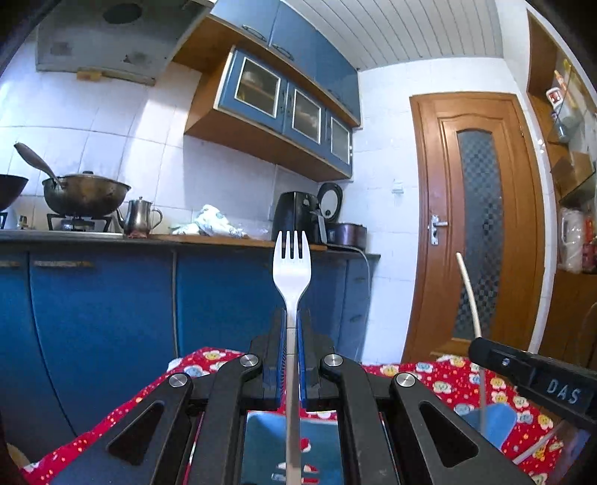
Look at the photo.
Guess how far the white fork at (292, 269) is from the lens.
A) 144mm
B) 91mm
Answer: A) 144mm
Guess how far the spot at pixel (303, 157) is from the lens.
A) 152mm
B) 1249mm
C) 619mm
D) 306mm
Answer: B) 1249mm
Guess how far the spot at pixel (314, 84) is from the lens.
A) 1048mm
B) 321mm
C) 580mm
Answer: A) 1048mm
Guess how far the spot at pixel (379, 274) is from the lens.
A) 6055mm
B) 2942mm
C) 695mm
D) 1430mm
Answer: D) 1430mm
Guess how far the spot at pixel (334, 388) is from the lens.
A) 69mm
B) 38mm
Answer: A) 69mm
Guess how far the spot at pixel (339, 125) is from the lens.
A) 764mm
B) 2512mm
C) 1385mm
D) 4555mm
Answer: C) 1385mm
